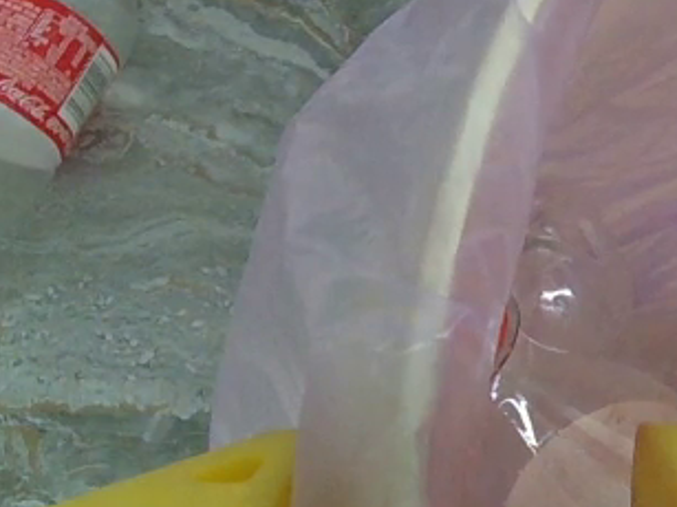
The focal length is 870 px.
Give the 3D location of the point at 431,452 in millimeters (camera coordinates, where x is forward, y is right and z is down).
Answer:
(78, 8, 17)

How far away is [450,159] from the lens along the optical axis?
0.273 feet

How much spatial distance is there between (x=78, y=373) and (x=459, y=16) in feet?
0.96

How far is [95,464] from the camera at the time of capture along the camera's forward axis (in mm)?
347

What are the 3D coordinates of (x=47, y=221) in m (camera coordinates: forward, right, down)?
(0.368, -0.116, -0.014)

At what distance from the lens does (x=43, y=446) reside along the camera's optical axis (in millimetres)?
346

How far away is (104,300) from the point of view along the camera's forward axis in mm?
365

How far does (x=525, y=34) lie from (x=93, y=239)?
306 millimetres

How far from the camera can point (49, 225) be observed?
368 mm

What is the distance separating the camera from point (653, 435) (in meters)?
0.09

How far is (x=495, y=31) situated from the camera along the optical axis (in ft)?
0.29

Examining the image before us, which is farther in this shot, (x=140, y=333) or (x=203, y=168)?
(x=203, y=168)

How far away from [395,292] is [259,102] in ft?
1.08

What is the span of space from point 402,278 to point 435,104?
0.76 inches

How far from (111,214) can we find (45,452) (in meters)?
0.09

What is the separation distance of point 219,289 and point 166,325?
0.03 metres

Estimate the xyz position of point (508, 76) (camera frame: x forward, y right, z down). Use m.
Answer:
(0.086, 0.017, -0.018)

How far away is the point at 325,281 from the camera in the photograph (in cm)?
9.1

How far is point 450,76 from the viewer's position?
0.09m
